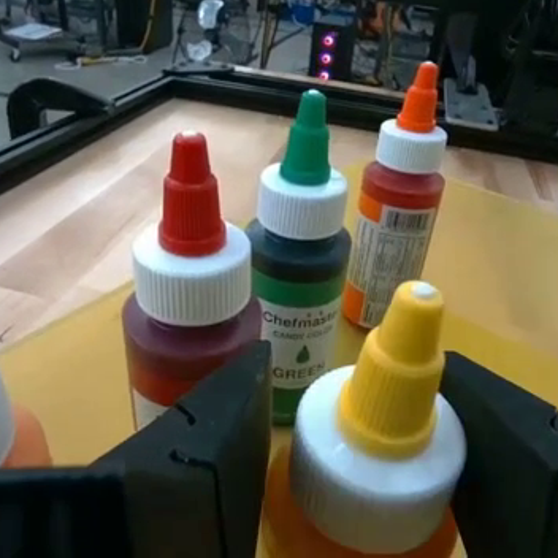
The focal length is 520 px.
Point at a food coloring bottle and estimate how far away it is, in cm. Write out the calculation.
Position in the image: (403, 183)
Opposite edges: (362, 188), (438, 203)
Size in the image = sqrt((438 - 362)^2 + (203 - 188)^2) = 77 px
Real size: about 3.2 cm
Depth = focal length * real size / size in the image = 520 * 3.2 / 77 = 21.6 cm
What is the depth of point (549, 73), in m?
0.462
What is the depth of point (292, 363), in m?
0.175
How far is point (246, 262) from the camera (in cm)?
12.0
